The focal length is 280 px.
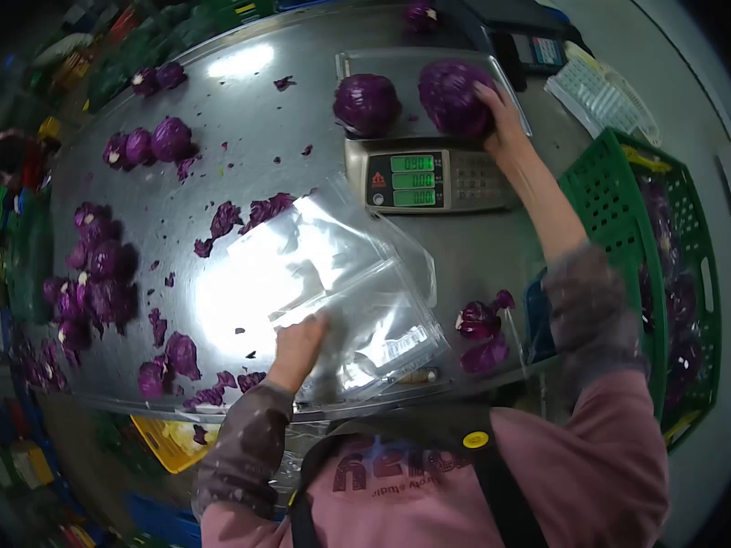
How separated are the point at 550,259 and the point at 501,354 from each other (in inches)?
9.48

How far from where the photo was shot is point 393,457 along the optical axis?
8.58 inches

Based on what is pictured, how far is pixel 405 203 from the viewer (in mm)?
474

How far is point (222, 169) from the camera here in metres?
0.535

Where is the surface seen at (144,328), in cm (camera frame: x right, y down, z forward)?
(-52.6, 12.7, 50.5)

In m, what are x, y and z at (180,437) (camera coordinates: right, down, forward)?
(-0.981, 0.884, 1.070)

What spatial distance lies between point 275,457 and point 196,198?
54.3cm

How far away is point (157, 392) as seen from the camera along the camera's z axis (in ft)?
1.517

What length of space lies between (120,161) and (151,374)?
1.901 feet

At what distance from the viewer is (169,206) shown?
53.3cm

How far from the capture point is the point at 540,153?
2.025 ft

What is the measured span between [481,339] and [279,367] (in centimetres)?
34.3

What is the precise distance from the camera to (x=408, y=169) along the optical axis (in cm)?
45.1

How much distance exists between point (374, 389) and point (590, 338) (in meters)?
0.356

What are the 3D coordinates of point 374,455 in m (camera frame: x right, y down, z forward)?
(0.011, 0.175, 0.230)

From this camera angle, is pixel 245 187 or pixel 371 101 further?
pixel 245 187

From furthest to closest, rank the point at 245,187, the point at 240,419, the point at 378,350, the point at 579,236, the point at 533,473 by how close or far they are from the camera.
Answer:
1. the point at 245,187
2. the point at 378,350
3. the point at 240,419
4. the point at 579,236
5. the point at 533,473

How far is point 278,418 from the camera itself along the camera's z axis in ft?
1.016

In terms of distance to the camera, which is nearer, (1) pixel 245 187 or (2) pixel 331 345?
(2) pixel 331 345

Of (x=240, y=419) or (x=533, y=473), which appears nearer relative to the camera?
(x=533, y=473)

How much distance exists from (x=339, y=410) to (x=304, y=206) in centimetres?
36.8

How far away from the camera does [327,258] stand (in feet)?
1.633

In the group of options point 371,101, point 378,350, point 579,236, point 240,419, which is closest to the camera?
point 579,236
